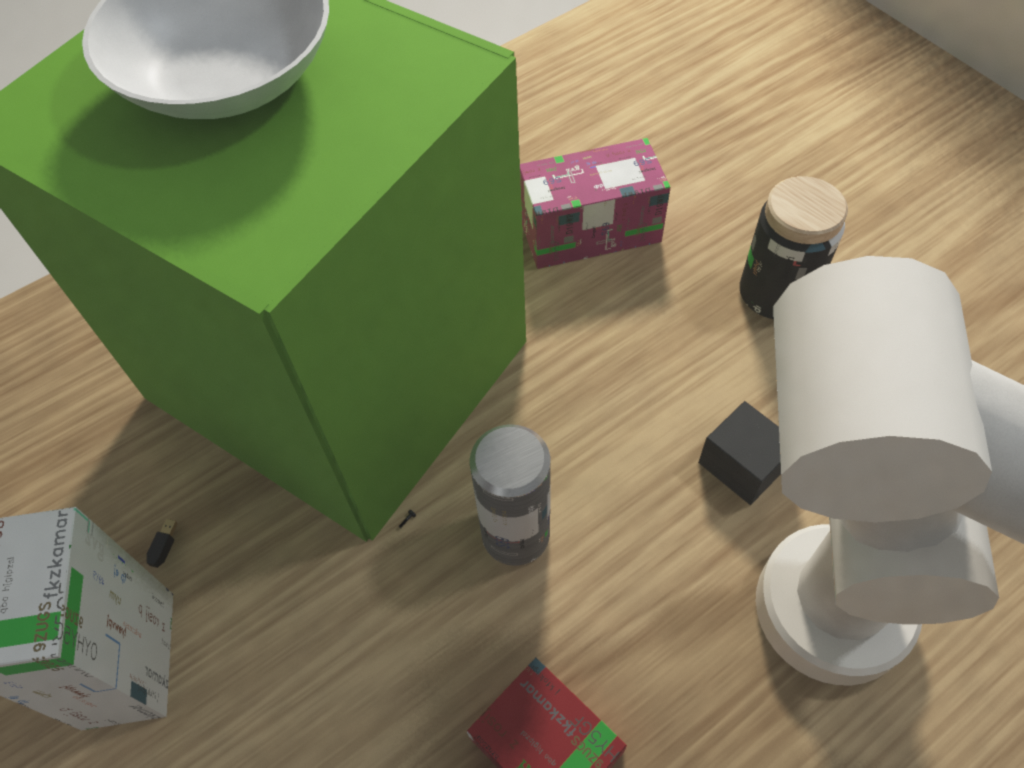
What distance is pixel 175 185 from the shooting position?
484 mm

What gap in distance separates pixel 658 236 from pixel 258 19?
0.42 meters

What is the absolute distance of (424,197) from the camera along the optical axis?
1.686 feet

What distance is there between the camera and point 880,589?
48.3 cm

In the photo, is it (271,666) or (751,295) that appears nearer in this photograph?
(271,666)

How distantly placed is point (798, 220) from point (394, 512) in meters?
0.39

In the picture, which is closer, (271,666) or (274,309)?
(274,309)

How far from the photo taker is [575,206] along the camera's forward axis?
76.9 centimetres

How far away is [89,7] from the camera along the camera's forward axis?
8.027 feet

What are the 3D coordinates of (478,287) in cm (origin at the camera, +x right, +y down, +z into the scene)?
(-2.4, -7.0, 64.1)

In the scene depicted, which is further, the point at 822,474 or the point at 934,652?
the point at 934,652

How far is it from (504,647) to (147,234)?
1.229 feet

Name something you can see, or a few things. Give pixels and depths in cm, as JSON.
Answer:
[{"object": "plug", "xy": [161, 544], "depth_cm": 68.4}]

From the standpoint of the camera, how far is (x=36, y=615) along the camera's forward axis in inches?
19.70

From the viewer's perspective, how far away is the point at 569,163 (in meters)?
0.80

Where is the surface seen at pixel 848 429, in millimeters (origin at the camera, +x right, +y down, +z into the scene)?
(134, 18, 354)

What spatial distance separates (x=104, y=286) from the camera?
1.853 feet

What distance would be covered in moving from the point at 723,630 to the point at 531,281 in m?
0.35
